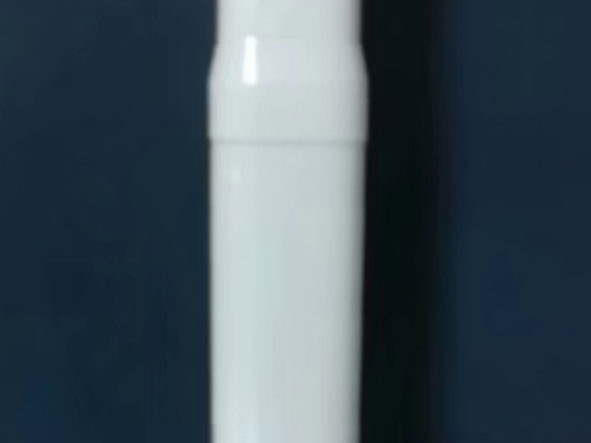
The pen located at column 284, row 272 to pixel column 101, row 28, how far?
0.047m

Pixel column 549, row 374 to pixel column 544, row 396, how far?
0.003m

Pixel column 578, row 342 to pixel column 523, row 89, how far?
0.033m

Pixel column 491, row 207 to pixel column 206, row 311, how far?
0.039m

